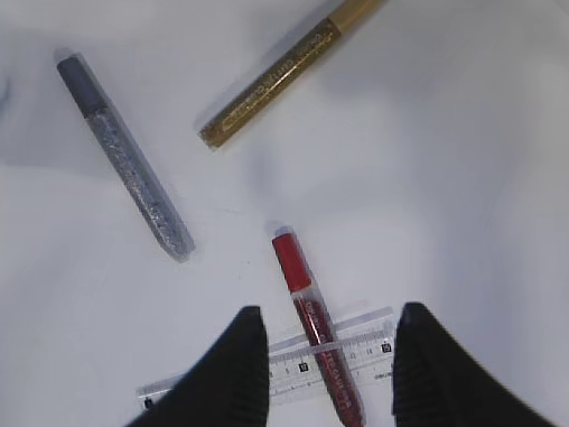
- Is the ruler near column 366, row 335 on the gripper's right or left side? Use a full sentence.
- Relative to my fingers, the ruler near column 366, row 335 is on my right.
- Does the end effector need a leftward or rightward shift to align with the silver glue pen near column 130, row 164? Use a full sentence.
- Relative to the gripper, the silver glue pen near column 130, row 164 is on the left.
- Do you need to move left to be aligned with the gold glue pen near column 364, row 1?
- No
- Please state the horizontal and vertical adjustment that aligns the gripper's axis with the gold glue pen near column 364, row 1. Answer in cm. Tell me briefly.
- You'd move 2.5 cm to the right and 5.0 cm up.
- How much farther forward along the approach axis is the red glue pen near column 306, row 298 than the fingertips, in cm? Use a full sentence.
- Only counting the approach direction, the red glue pen near column 306, row 298 is forward of the fingertip plane by 17.0 cm.
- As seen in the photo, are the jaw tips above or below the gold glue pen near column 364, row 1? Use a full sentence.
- The jaw tips appear below the gold glue pen near column 364, row 1 in the photo.
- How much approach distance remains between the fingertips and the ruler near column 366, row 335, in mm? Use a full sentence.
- The gripper's remaining advance to be level with the ruler near column 366, row 335 is 163 mm.
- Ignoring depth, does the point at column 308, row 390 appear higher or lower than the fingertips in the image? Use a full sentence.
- In the image, the point at column 308, row 390 appears lower than the fingertips.
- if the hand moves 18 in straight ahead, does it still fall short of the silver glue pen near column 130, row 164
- No
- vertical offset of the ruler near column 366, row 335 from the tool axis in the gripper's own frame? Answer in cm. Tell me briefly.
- It's 13.1 cm down in the gripper's frame.
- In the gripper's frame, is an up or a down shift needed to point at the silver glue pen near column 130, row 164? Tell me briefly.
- The gripper should go down.
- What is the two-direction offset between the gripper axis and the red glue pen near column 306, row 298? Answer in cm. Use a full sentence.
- The gripper should go 1.0 cm to the left and 10.9 cm down.
